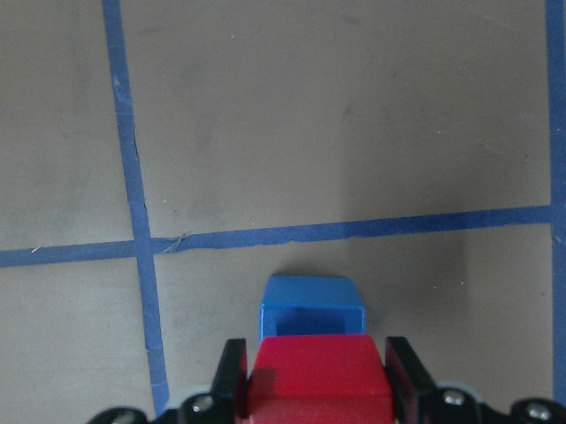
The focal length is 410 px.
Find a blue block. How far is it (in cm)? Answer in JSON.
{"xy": [312, 307], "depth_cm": 19.0}
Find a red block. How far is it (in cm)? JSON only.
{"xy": [317, 377], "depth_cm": 14.4}
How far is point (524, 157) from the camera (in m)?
0.226
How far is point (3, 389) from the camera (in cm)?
25.3
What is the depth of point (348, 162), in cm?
23.0
